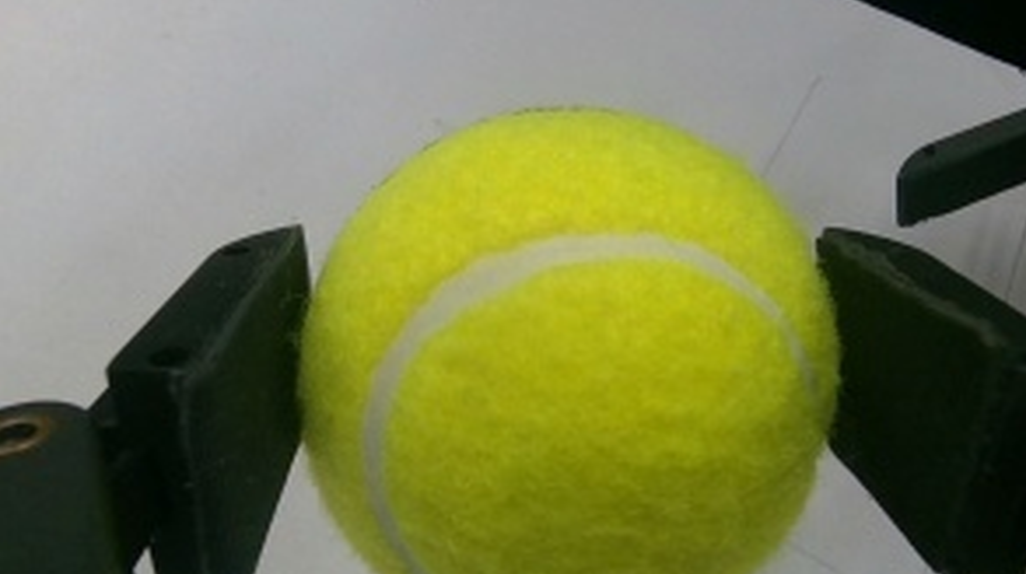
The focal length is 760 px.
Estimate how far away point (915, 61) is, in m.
0.328
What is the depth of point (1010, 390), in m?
0.075
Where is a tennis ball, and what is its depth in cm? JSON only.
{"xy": [569, 337], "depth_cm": 7.8}
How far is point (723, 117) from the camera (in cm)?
29.5
